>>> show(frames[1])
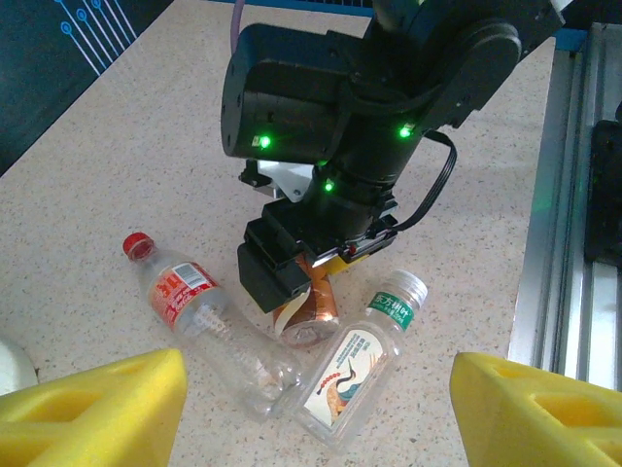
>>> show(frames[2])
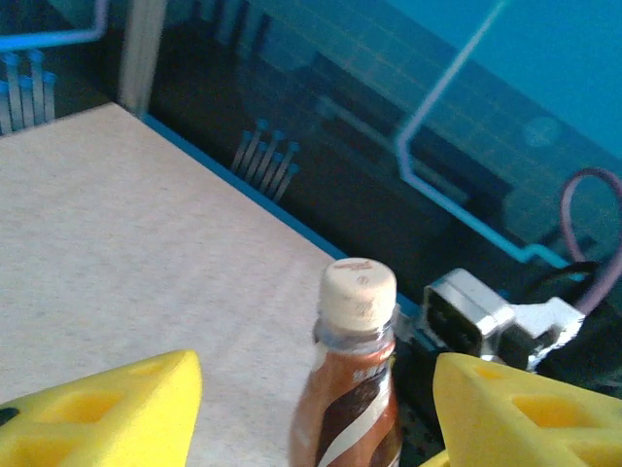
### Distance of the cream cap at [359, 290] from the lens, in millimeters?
About 148 millimeters.

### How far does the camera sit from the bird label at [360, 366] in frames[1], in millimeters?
About 300 millimeters.

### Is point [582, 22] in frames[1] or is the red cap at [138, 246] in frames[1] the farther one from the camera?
Point [582, 22] in frames[1].

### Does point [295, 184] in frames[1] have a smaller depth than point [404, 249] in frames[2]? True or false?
True.

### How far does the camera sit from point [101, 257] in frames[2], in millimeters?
About 531 millimeters.

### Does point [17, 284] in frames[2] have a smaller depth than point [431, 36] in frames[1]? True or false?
False.

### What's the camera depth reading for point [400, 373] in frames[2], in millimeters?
About 256 millimeters.

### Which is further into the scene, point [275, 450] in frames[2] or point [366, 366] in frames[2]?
Point [275, 450] in frames[2].

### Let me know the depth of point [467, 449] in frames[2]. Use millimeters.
About 74 millimeters.

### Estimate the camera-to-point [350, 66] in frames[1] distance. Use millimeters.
About 196 millimeters.

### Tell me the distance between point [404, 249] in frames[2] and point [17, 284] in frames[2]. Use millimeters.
About 596 millimeters.

